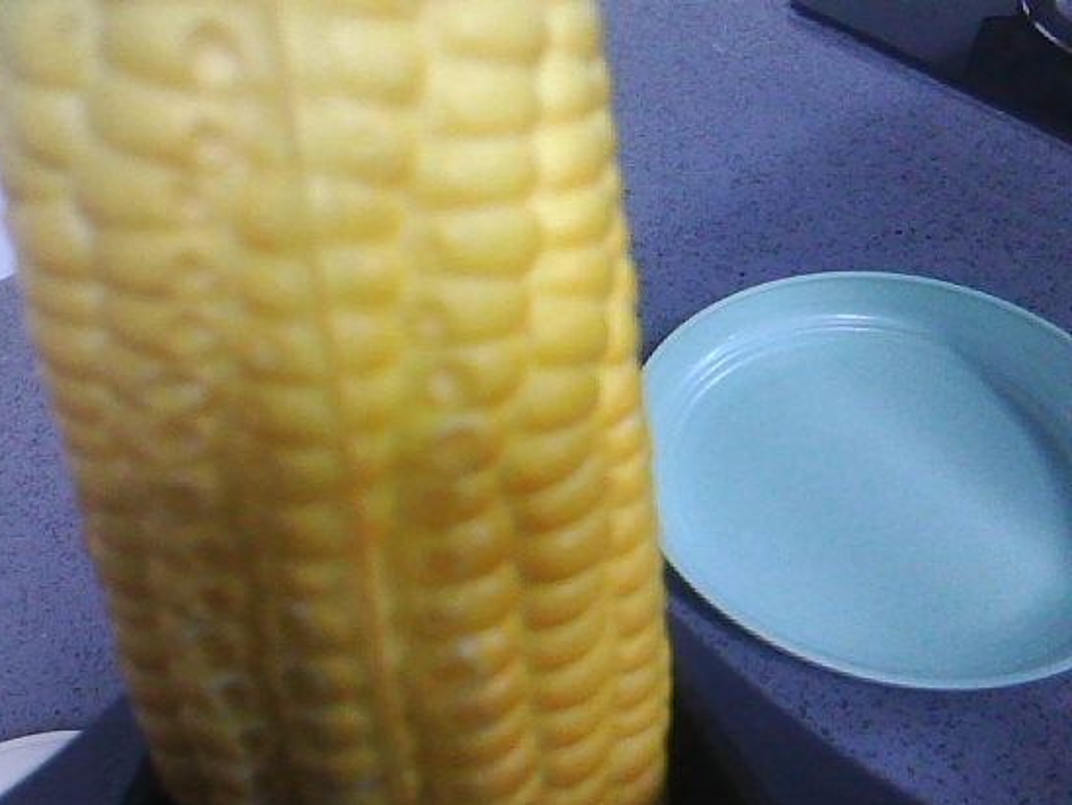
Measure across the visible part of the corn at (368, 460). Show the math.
Real span ≈ 4.6 cm
Opposite edges: (76, 487), (644, 435)
Apparent span = √((644 - 76)² + (487 - 435)²) = 570 px
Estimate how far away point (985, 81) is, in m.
0.55
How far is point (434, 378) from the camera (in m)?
0.07
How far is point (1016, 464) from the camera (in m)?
0.39
